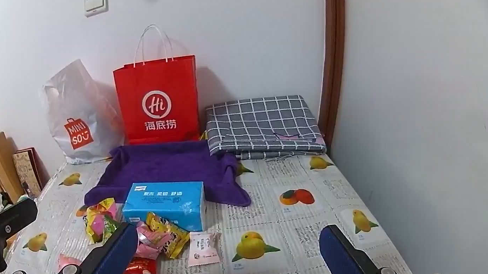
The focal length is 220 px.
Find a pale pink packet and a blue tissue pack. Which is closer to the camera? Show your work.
Pale pink packet: at (203, 253), depth ≈ 34.6 cm
Blue tissue pack: at (180, 202), depth ≈ 38.9 cm
Compare the depths: 34.6 < 38.9
Closer to the camera: pale pink packet
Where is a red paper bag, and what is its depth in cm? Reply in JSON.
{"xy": [156, 92], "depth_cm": 55.0}
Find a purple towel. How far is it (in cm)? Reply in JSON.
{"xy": [185, 160], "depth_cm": 60.2}
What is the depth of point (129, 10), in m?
0.510
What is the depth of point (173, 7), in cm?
53.3
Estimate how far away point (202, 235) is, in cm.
37.9
